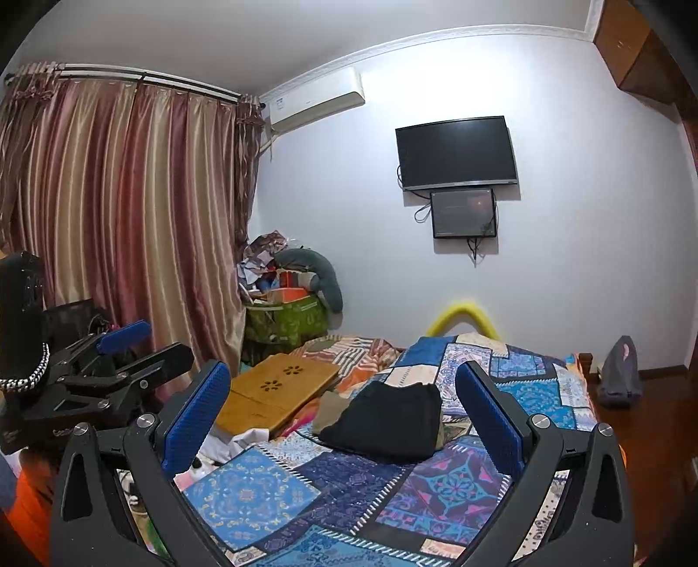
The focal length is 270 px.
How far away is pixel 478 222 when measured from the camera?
4.472 ft

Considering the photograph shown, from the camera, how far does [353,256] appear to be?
1.903 meters

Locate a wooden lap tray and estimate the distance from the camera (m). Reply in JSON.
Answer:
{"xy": [279, 393], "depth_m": 0.848}

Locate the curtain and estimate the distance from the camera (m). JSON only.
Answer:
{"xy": [131, 218], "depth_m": 1.240}

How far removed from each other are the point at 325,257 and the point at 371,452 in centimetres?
154.8

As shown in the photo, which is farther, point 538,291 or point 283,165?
point 283,165

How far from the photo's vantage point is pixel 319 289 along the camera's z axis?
191.8 cm

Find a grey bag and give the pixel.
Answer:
[620, 375]

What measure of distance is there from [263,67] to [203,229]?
140.4cm

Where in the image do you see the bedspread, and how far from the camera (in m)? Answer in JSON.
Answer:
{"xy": [349, 493], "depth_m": 0.372}

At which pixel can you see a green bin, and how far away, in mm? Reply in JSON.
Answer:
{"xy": [288, 323], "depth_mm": 1721}

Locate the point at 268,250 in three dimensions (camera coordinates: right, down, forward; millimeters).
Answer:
(-571, -308, 2051)

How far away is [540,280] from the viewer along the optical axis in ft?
4.215

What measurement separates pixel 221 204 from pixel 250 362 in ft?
4.179

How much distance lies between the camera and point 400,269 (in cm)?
174.2

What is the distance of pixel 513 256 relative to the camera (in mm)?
1355

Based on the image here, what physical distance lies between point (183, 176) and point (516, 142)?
219.0 cm

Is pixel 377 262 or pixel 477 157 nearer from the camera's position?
pixel 477 157

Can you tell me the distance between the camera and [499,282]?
56.12 inches

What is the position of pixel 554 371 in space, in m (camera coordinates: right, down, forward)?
(0.641, 0.246, 0.588)

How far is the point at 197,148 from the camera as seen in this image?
1.614m

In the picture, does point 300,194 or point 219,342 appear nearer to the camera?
point 219,342
